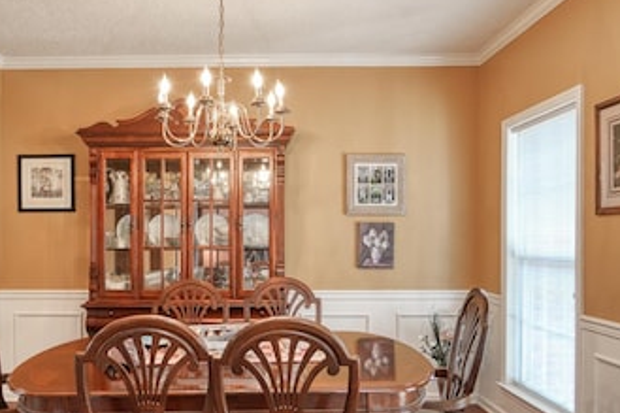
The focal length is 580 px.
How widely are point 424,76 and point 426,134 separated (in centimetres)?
44

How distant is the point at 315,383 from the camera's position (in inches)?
78.2

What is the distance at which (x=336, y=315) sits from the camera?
4.44 m

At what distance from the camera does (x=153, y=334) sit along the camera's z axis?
1.68 m

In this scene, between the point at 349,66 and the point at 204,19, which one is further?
the point at 349,66

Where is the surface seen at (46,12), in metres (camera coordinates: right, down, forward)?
(-1.60, -1.17, 3.43)

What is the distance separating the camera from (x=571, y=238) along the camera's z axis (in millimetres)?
3499

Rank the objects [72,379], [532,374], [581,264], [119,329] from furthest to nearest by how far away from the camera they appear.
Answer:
1. [532,374]
2. [581,264]
3. [72,379]
4. [119,329]

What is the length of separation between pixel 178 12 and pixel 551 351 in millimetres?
3023

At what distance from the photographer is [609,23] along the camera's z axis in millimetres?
3092

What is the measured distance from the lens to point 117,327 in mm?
1645

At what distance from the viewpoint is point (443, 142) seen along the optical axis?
15.3 ft

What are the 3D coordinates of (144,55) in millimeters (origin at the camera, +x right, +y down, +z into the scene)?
(-1255, -1122, 4317)

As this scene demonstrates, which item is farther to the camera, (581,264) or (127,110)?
(127,110)

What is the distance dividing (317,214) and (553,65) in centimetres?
179

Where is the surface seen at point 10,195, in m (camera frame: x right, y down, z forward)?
(-2.30, -0.09, 4.20)

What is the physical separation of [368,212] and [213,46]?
1.67 m

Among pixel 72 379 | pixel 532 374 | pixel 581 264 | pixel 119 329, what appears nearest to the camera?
pixel 119 329

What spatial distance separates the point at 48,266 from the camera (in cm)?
421

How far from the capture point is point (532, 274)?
3.92 metres

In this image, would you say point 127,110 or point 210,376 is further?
point 127,110

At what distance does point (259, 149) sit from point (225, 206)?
466 millimetres

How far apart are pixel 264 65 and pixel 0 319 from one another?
278cm
